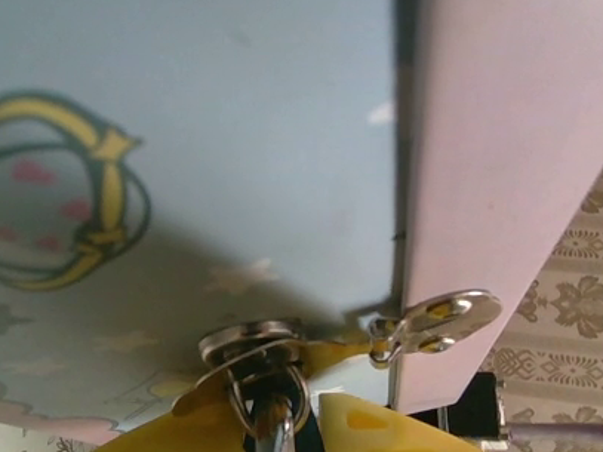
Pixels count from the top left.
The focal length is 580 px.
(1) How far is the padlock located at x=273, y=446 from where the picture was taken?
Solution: ~6.2 cm
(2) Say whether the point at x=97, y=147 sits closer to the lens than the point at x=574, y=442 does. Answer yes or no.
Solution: yes
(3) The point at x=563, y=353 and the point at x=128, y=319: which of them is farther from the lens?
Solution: the point at x=563, y=353
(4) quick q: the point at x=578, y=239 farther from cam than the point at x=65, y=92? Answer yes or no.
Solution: yes
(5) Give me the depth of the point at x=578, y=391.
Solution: ~63.9 cm
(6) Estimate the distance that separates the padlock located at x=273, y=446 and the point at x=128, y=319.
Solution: ~2.1 cm
